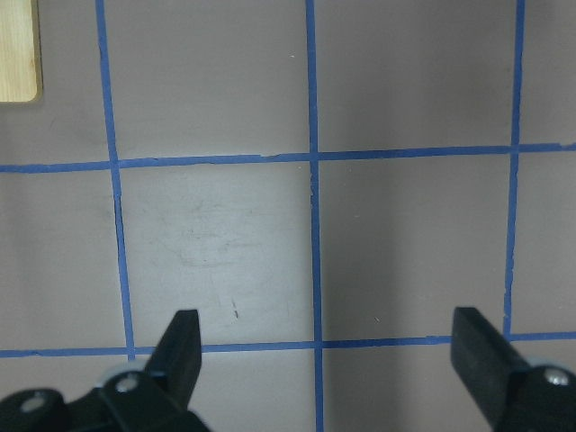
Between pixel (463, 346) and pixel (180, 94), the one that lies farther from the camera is pixel (180, 94).
